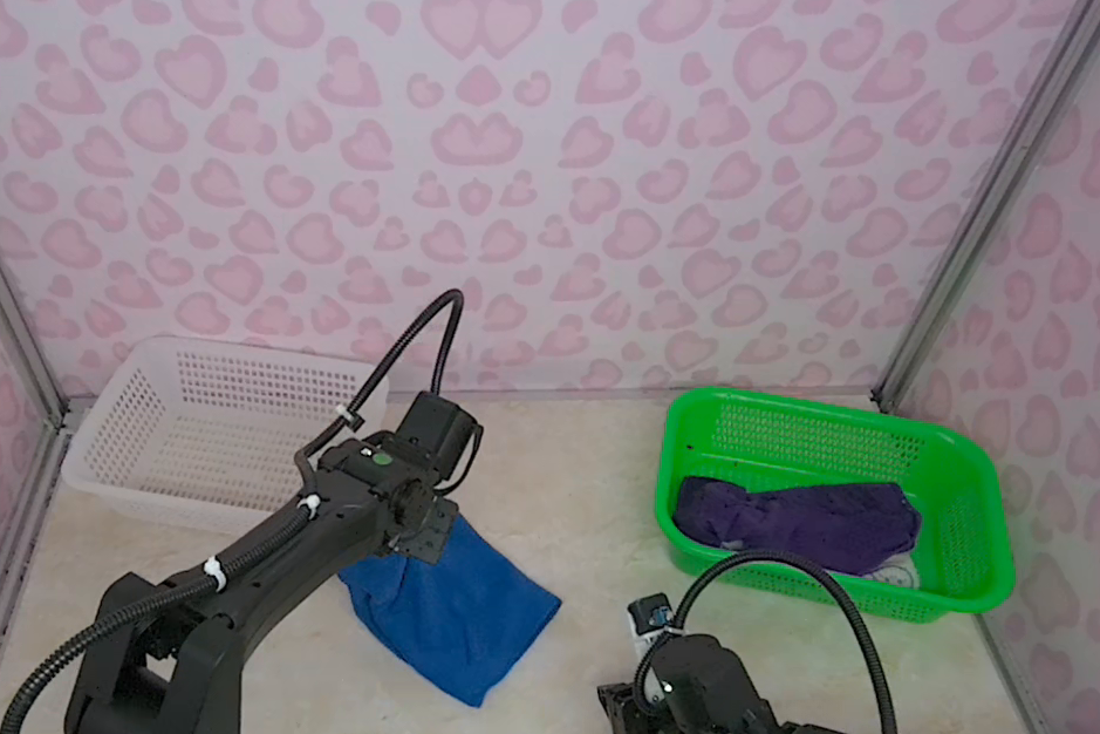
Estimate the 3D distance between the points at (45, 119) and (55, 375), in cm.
39.1
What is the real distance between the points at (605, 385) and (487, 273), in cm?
26.2
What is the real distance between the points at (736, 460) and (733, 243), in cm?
27.6
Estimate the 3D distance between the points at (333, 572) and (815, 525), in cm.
67.4
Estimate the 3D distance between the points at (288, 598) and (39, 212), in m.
0.705
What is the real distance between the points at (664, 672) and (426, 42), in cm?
66.6
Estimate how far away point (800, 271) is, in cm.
111.5
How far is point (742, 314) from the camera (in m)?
1.166
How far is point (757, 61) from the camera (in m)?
0.916
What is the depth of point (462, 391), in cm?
125.9
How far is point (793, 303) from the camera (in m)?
1.149
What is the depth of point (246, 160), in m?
0.996
